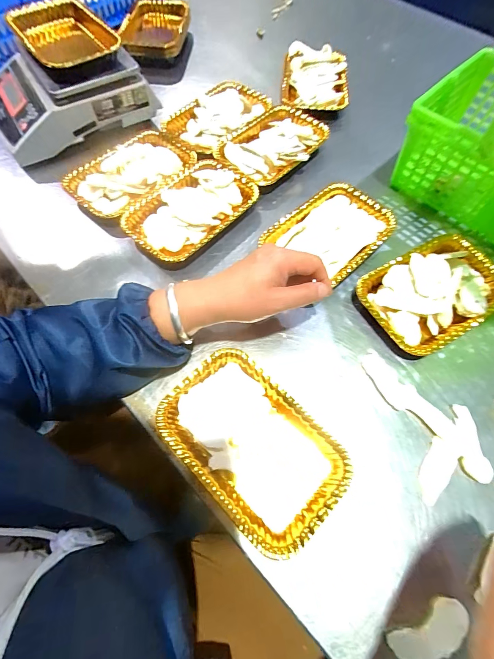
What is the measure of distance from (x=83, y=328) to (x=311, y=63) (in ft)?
2.22

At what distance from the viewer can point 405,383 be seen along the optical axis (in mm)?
356

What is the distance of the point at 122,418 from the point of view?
15.08 inches

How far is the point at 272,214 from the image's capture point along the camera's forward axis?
1.524ft

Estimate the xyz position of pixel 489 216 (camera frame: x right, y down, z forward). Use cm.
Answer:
(33.8, -15.7, 43.0)

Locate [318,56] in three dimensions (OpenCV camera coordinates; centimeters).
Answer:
(14.3, -54.7, 61.9)

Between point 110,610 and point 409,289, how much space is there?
407mm

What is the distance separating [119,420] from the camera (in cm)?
38.2

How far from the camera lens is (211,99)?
53.5 cm

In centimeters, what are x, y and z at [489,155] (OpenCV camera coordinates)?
(28.0, -20.0, 35.6)

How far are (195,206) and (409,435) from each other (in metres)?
0.40

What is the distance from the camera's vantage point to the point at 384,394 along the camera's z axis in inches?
13.82

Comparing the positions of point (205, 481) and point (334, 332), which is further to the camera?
point (334, 332)

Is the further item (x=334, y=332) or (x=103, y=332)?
(x=334, y=332)

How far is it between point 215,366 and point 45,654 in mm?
245

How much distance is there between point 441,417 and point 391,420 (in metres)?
0.05

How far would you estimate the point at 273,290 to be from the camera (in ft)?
0.97

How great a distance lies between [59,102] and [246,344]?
443 mm

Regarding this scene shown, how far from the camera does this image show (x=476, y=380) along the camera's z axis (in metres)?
0.37

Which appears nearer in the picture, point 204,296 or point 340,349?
point 204,296

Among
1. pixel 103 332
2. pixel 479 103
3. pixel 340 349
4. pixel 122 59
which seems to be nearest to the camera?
pixel 103 332

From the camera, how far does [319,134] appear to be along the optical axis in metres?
0.52

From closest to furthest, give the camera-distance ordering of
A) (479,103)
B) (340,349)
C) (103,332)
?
(103,332) → (340,349) → (479,103)
